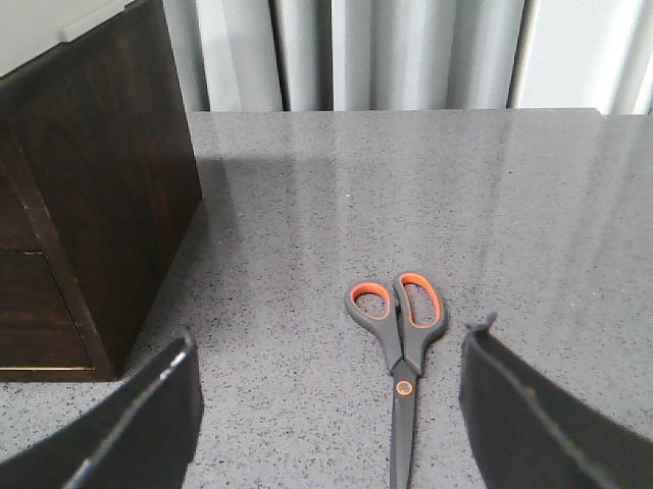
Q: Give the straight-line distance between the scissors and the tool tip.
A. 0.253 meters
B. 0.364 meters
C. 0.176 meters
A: A
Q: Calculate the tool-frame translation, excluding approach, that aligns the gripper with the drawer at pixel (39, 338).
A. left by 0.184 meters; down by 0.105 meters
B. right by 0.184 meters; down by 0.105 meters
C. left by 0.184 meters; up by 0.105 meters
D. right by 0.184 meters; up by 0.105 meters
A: A
